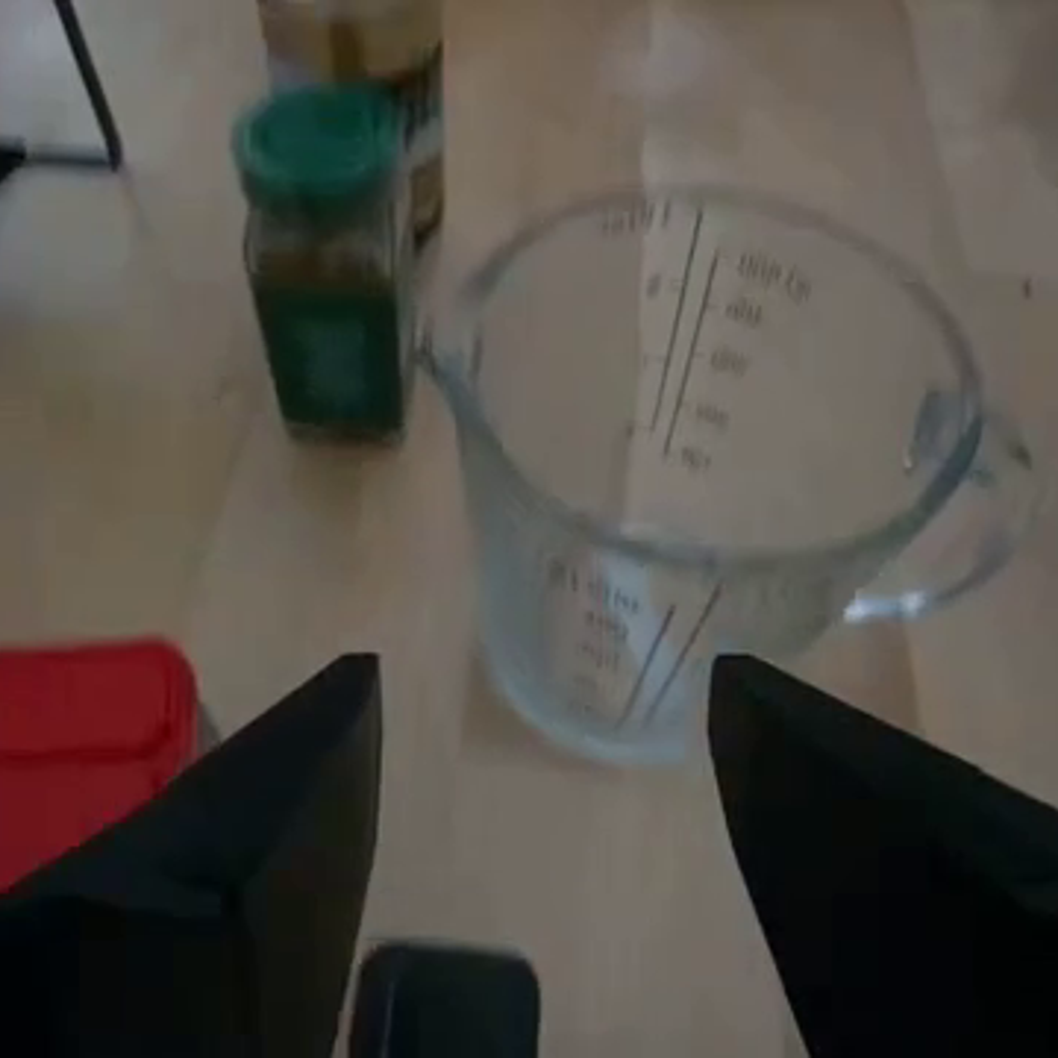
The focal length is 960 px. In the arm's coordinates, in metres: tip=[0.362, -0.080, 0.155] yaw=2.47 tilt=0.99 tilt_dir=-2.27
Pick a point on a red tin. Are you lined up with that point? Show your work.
Red tin: pixel (60, 756)
Where the gripper would land, going straight down: (482, 990)
Error right in the picture ≈ -0.083 m
Error up in the picture ≈ 0.024 m
Picture right, in the arm's axes = (cos(yaw), sin(yaw)) = (cos(2.47), sin(2.47)) = (-0.783, 0.622)
Picture up, in the arm's axes = (-sin(yaw), cos(yaw)) = (-0.622, -0.783)
Move = error right · picture right + error up · picture up = -0.083 · (-0.783, 0.622) + 0.024 · (-0.622, -0.783) = (0.050, -0.070) m
Target = tip + move = (0.362, -0.080) + (0.050, -0.070) = (0.412, -0.150) m
Distance to move = √(0.050² + (-0.070)²) = 0.086 m
Lined up (within 0.02 m)? 0.086 ≥ 0.02, so no
